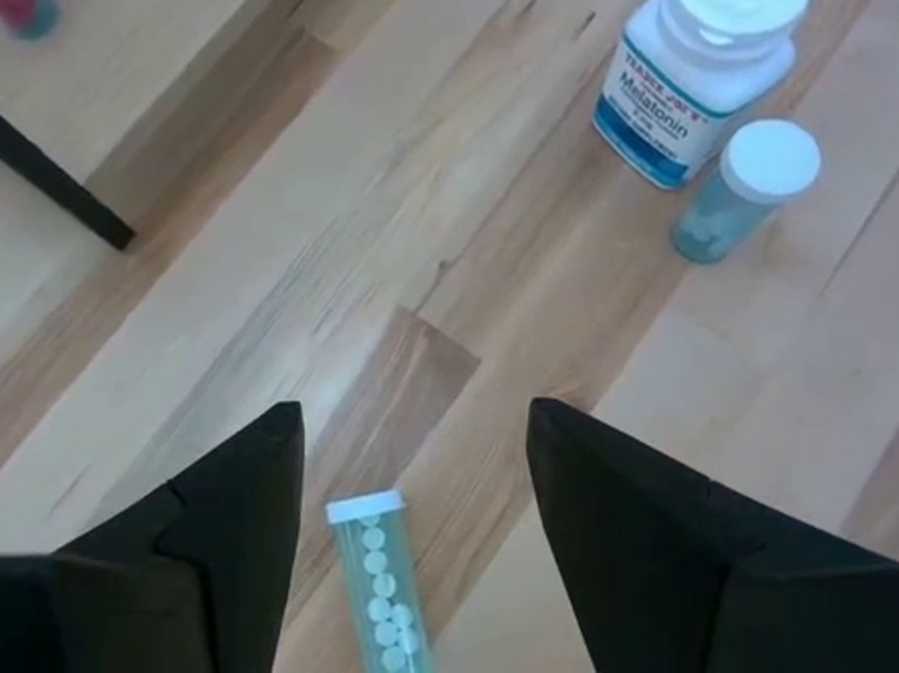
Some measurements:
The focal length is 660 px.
the small teal bottle at column 773, row 160 fingertip range ... 16.3 cm.
fingertip distance (the white bottle at column 704, row 57) ... 16.6 cm.
